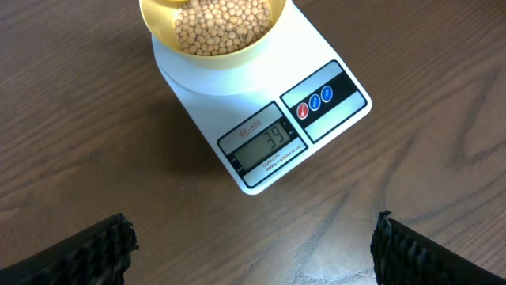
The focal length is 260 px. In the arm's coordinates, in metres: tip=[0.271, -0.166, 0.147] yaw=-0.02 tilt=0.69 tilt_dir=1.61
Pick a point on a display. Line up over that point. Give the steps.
Display: at (266, 143)
Spot straight below the gripper: (261, 215)
Error right in the image ~ 0.004 m
Error up in the image ~ 0.066 m
Image right, in the arm's axes = (cos(yaw), sin(yaw)) = (cos(-0.02), sin(-0.02)) = (1.000, -0.020)
Image up, in the arm's axes = (-sin(yaw), cos(yaw)) = (0.020, 1.000)
Move = error right * image right + error up * image up = 0.004 * (1.000, -0.020) + 0.066 * (0.020, 1.000) = (0.005, 0.066) m
Target = tip + move = (0.271, -0.166) + (0.005, 0.066) = (0.276, -0.100) m
Distance to move = sqrt(0.005**2 + 0.066**2) = 0.066 m
Already lined up (within 0.02 m)? 0.066 >= 0.02, so no
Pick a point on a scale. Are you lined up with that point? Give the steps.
Scale: at (271, 107)
Spot straight below the gripper: (261, 215)
Error right in the image ~ 0.009 m
Error up in the image ~ 0.100 m
Image right, in the arm's axes = (cos(yaw), sin(yaw)) = (cos(-0.02), sin(-0.02)) = (1.000, -0.020)
Image up, in the arm's axes = (-sin(yaw), cos(yaw)) = (0.020, 1.000)
Move = error right * image right + error up * image up = 0.009 * (1.000, -0.020) + 0.100 * (0.020, 1.000) = (0.011, 0.100) m
Target = tip + move = (0.271, -0.166) + (0.011, 0.100) = (0.282, -0.066) m
Distance to move = sqrt(0.011**2 + 0.100**2) = 0.101 m
Lined up (within 0.02 m)? 0.101 >= 0.02, so no
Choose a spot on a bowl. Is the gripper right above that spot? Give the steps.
Bowl: at (164, 19)
Spot straight below the gripper: (261, 215)
Error right in the image ~ -0.081 m
Error up in the image ~ 0.161 m
Image right, in the arm's axes = (cos(yaw), sin(yaw)) = (cos(-0.02), sin(-0.02)) = (1.000, -0.020)
Image up, in the arm's axes = (-sin(yaw), cos(yaw)) = (0.020, 1.000)
Move = error right * image right + error up * image up = -0.081 * (1.000, -0.020) + 0.161 * (0.020, 1.000) = (-0.078, 0.163) m
Target = tip + move = (0.271, -0.166) + (-0.078, 0.163) = (0.193, -0.003) m
Distance to move = sqrt((-0.078)**2 + 0.163**2) = 0.181 m
Lined up (within 0.02 m)? 0.181 >= 0.02, so no
